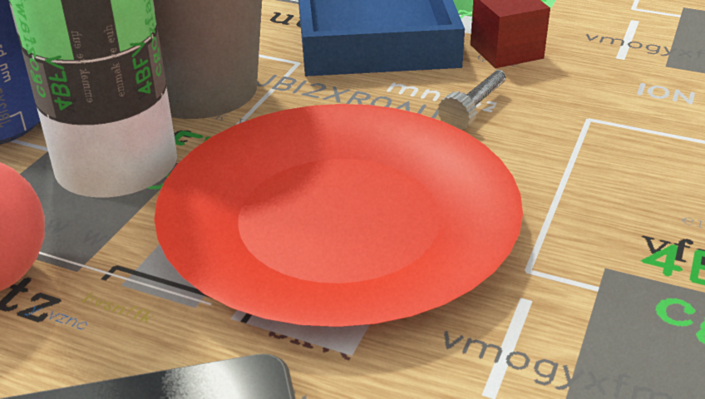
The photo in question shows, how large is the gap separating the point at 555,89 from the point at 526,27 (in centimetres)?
4.1

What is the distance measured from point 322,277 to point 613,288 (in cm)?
11.9

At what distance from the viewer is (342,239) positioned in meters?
0.387

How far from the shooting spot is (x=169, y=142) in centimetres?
43.1

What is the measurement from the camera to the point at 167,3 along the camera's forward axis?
42.7 centimetres

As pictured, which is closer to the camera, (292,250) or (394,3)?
(292,250)

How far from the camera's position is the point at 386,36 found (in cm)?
50.1

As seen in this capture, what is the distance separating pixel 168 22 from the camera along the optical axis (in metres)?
0.435

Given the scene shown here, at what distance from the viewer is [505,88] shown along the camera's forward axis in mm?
498

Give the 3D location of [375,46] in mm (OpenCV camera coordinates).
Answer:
(13, -86, 505)

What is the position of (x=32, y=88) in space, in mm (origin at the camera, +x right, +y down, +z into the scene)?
(-144, -50, 402)

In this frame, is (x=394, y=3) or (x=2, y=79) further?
(x=394, y=3)

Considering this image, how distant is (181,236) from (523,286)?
0.144 meters

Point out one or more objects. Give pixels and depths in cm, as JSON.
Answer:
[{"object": "plate", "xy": [338, 214], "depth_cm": 40.1}, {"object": "block", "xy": [510, 31], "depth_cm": 50.5}]

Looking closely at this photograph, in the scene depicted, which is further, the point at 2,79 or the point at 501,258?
the point at 2,79

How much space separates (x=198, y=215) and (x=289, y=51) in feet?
0.581

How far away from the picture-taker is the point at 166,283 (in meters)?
0.371

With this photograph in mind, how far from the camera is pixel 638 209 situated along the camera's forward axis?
16.04 inches
